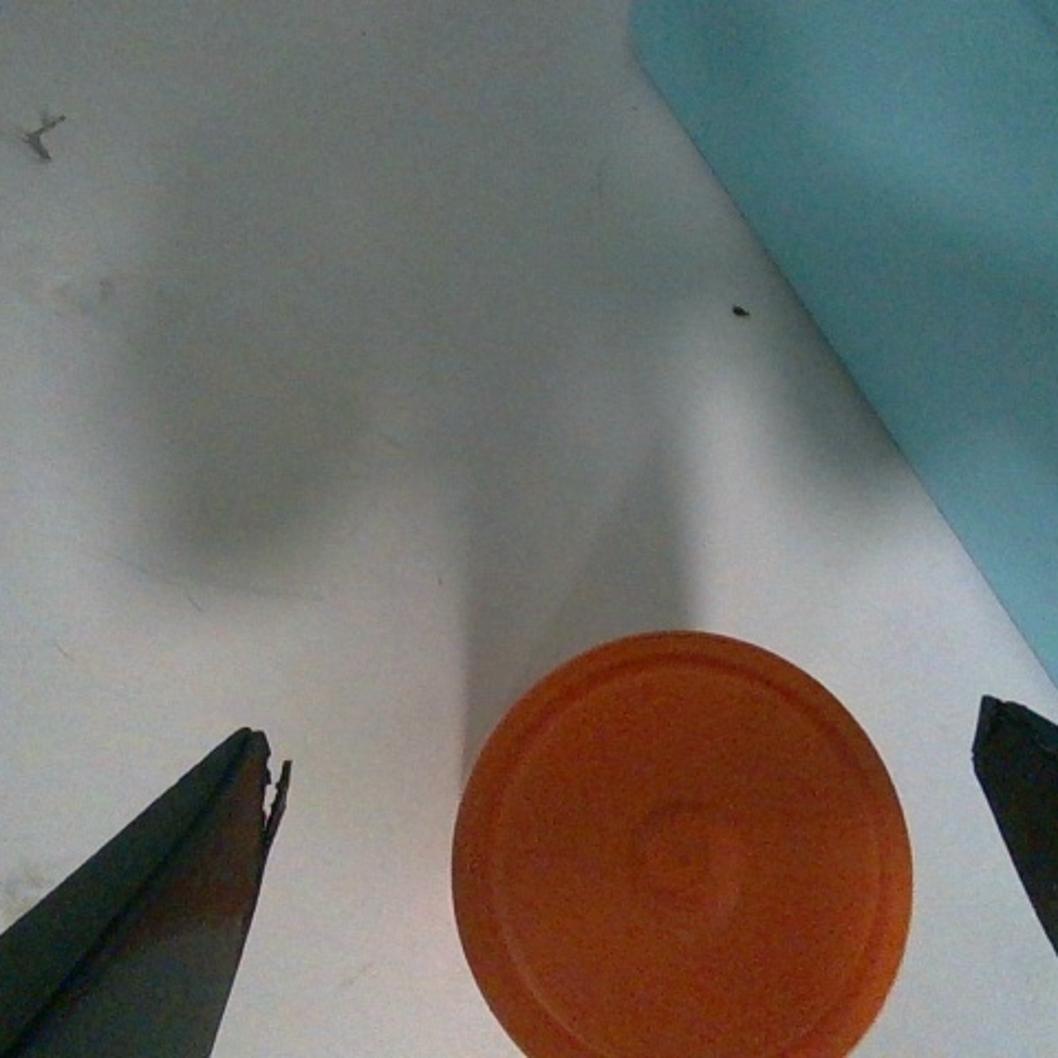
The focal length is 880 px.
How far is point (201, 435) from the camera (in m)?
0.168
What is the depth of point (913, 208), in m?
0.134
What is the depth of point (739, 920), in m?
0.083
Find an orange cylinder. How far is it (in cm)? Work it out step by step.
Location: (682, 843)
Edge pixels: (455, 845), (909, 845)
Size in pixels = 909 − 455 = 454 px
Physical size ≈ 4.5 cm
Distance = focal length × physical size ÷ size in pixels = 880 × 4.5 ÷ 454 = 8.7 cm
